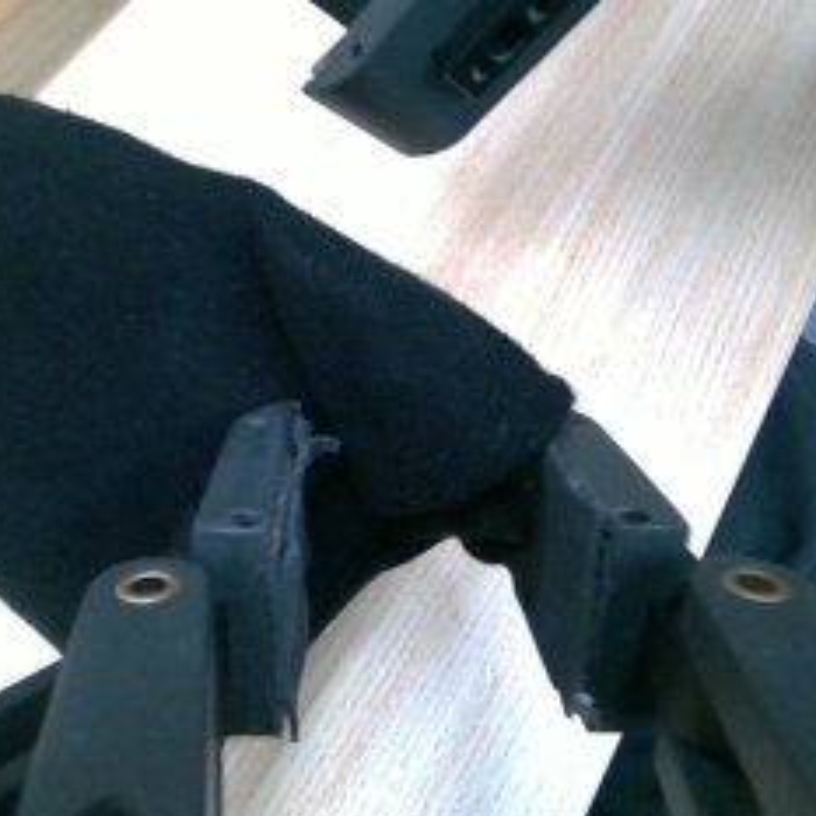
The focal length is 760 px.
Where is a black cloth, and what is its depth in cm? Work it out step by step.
Pixel: (78, 299)
Edge pixels: (8, 600), (295, 211)
Size in pixels = sqrt((295 - 8)**2 + (600 - 211)**2) = 483 px
Physical size ~ 6.0 cm
Depth = focal length * physical size / size in pixels = 760 * 6.0 / 483 = 9.4 cm
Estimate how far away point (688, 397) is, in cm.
16.2
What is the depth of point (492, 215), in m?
0.171
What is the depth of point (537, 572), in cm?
9.0
